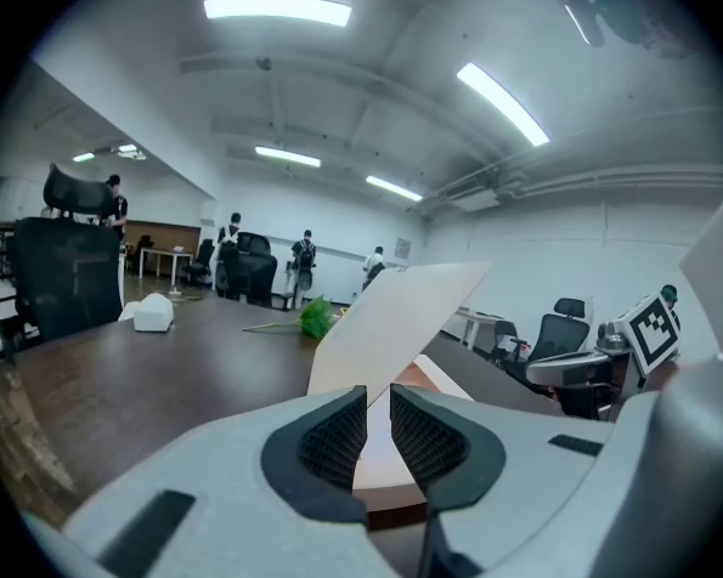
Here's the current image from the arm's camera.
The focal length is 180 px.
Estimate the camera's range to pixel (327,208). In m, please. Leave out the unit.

4.44

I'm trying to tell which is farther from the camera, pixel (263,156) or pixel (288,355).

pixel (263,156)

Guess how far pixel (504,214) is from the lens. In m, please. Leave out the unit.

2.78

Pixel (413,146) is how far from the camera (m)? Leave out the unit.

2.78

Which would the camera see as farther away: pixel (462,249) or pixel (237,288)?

pixel (462,249)

